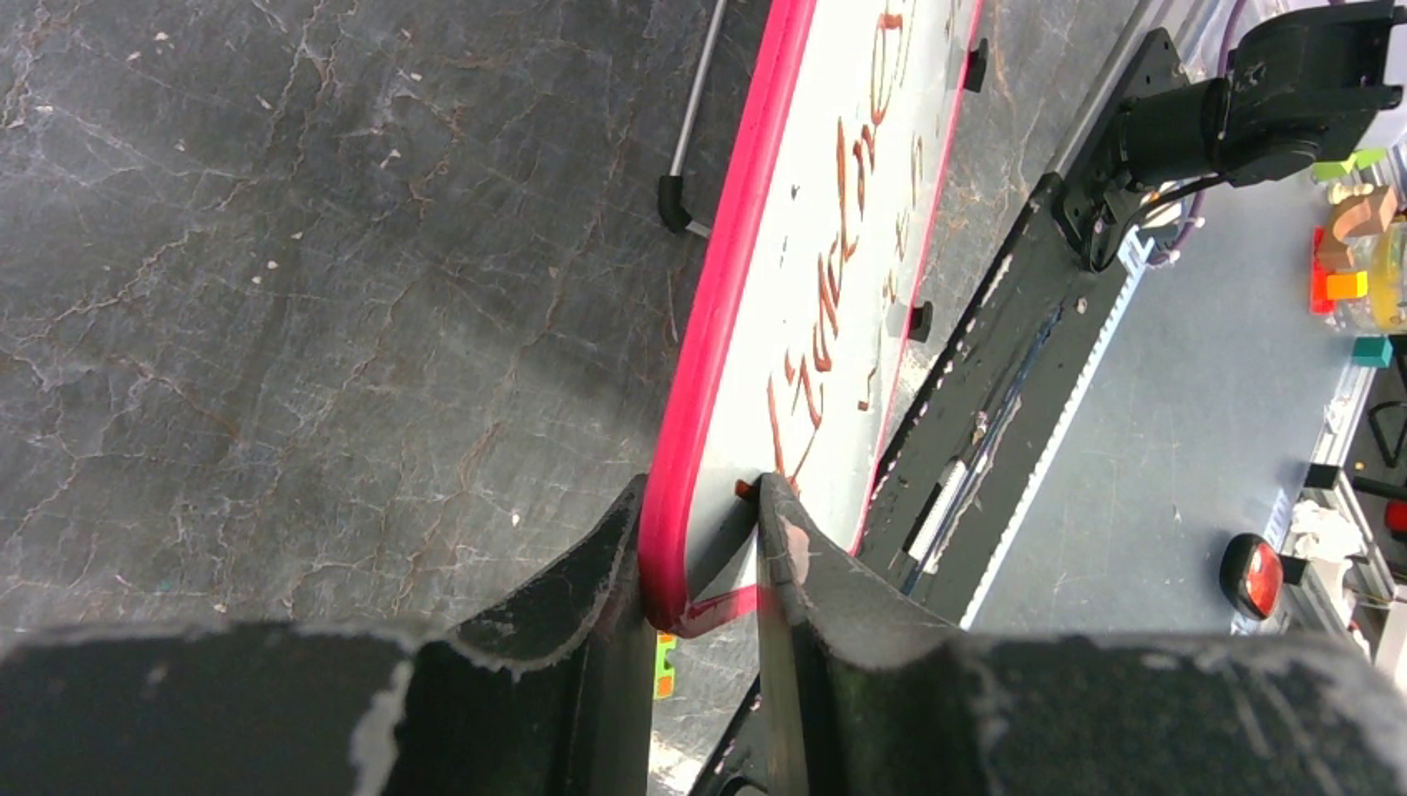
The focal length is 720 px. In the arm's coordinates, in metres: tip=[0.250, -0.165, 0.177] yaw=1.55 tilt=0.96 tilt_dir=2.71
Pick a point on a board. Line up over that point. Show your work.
Board: pixel (778, 407)
Spot straight below the gripper: (503, 434)
Error right in the image ≈ 0.010 m
Error up in the image ≈ 0.017 m
Image right, in the arm's axes = (cos(yaw), sin(yaw)) = (cos(1.55), sin(1.55)) = (0.021, 1.000)
Image up, in the arm's axes = (-sin(yaw), cos(yaw)) = (-1.000, 0.021)
Move = error right * image right + error up * image up = 0.010 * (0.021, 1.000) + 0.017 * (-1.000, 0.021) = (-0.017, 0.010) m
New position = tip + move = (0.250, -0.165) + (-0.017, 0.010) = (0.233, -0.155) m
Length of the move = sqrt((-0.017)^2 + 0.010^2) = 0.01972 m
Lined up to begin with (within 0.02 m)? 0.01972 < 0.02, so yes
